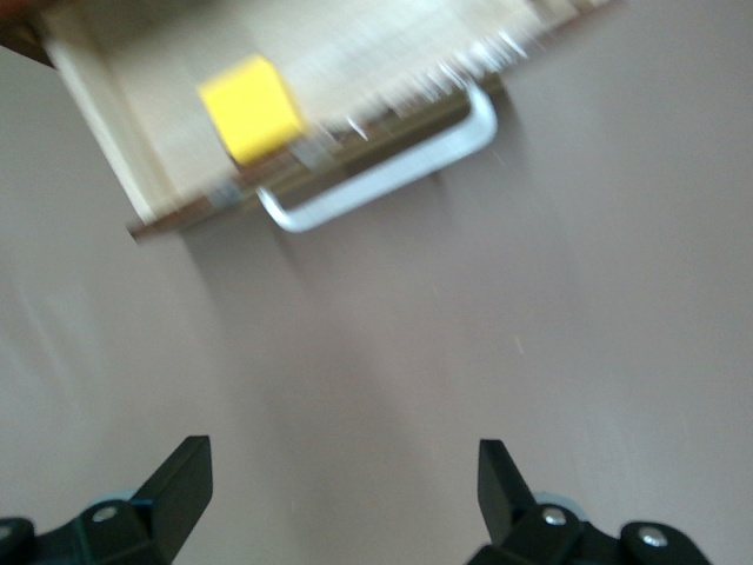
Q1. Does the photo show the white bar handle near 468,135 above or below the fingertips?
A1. above

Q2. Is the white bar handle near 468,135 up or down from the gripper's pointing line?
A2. up

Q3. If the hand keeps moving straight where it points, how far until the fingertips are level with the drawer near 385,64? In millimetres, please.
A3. 191

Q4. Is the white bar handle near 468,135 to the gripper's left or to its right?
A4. right

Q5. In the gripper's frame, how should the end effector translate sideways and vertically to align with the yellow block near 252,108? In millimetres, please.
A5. left: 70, up: 157

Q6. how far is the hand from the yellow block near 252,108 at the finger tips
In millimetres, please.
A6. 226

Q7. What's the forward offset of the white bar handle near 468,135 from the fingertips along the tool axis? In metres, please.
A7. 0.157

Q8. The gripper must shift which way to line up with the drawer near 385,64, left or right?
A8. right

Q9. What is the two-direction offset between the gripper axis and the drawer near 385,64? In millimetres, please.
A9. right: 17, up: 199

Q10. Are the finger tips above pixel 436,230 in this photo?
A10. no

